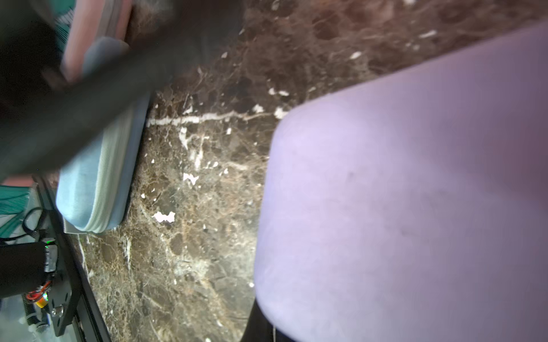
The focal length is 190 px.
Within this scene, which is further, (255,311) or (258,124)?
(258,124)

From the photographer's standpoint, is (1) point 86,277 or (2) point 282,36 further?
(1) point 86,277

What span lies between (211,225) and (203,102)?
0.310 feet

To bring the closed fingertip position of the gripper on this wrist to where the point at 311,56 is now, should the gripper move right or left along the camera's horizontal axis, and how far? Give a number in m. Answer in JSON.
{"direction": "right", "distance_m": 0.024}

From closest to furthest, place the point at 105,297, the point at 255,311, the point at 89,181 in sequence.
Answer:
the point at 255,311 → the point at 89,181 → the point at 105,297

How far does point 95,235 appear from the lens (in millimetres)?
237

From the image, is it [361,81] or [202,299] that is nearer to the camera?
[361,81]

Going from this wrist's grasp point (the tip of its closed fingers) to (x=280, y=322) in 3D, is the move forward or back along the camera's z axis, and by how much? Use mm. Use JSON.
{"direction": "back", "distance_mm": 31}

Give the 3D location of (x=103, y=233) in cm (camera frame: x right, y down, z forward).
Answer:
(-19.7, 6.3, 22.6)

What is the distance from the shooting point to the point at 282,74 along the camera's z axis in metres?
0.123

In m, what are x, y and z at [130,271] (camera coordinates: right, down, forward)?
(-0.138, 0.087, 0.188)

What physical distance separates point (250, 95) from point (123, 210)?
0.582ft

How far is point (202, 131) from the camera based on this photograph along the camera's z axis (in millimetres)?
156

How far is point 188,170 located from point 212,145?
0.032 meters

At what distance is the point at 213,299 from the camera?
130 mm

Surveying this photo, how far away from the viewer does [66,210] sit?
17.9 cm

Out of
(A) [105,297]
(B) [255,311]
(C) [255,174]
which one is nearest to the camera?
(B) [255,311]

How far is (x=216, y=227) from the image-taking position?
0.136 m

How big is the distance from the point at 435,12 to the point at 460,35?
0.015 m

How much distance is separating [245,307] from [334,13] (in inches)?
6.69

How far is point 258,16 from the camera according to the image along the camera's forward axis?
5.54 inches

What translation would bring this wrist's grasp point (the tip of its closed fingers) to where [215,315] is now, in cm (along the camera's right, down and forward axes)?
(-3.8, 3.6, 3.3)

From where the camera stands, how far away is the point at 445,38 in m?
0.083

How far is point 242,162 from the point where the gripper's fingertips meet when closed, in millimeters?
72

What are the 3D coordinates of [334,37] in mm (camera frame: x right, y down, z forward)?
(36, -73, 109)

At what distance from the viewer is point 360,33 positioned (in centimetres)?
10.1

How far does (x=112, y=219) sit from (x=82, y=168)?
0.169ft
